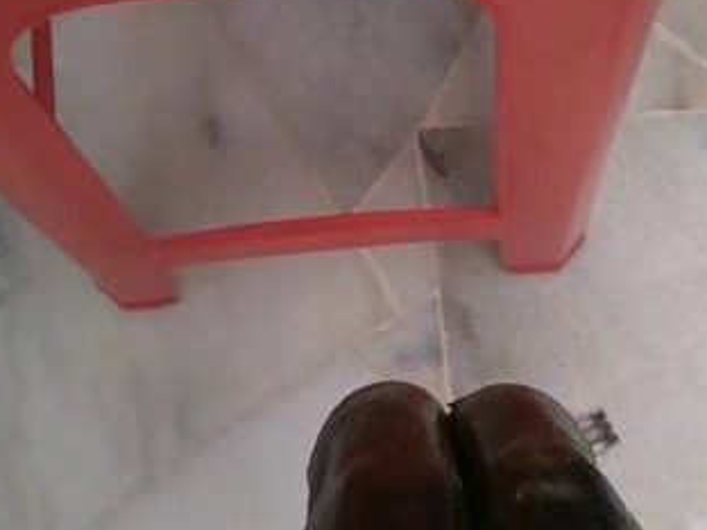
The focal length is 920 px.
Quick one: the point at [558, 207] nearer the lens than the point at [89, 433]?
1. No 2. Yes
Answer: 2
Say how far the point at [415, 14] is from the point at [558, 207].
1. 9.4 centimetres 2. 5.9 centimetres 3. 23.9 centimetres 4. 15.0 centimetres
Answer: 3
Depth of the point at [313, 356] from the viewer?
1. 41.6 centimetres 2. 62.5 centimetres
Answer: 2
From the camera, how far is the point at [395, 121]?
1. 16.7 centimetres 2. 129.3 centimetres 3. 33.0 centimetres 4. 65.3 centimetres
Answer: 4
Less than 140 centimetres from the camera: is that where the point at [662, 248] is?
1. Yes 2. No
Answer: 1
